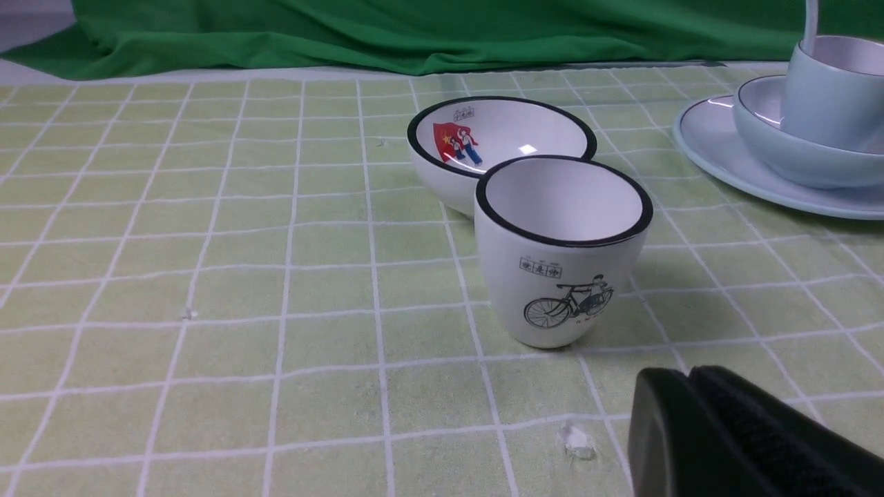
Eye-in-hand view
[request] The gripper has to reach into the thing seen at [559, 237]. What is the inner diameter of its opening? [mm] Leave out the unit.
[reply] 69
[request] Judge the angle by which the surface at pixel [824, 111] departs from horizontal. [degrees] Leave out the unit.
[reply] 85
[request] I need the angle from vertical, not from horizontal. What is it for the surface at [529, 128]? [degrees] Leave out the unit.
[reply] 24
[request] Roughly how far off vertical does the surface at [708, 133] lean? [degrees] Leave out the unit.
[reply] 73
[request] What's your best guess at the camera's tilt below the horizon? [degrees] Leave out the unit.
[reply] 37
